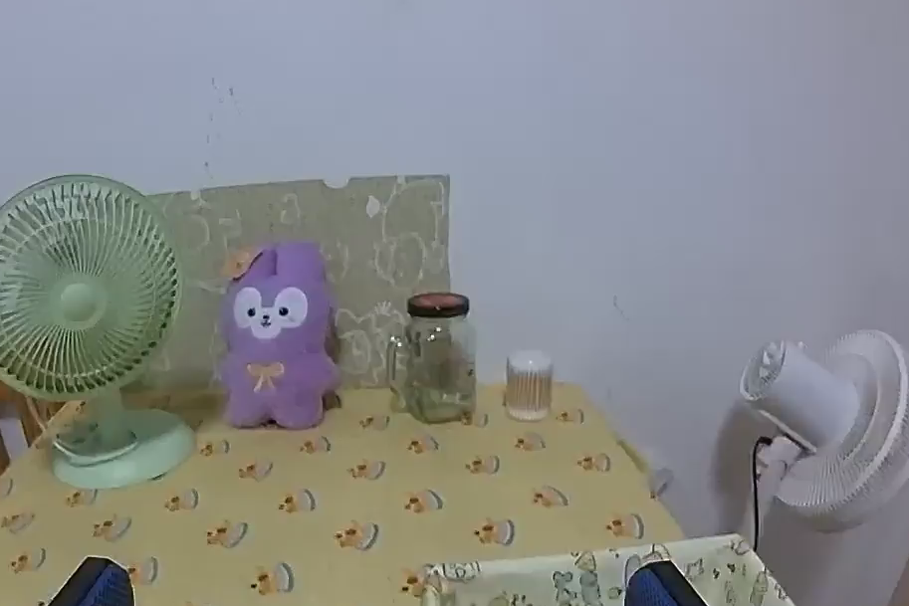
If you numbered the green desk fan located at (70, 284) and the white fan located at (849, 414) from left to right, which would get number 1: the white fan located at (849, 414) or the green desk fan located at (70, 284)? the green desk fan
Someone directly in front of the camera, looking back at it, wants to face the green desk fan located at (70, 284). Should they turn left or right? right
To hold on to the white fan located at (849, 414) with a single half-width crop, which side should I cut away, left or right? left
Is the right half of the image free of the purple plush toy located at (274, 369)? yes
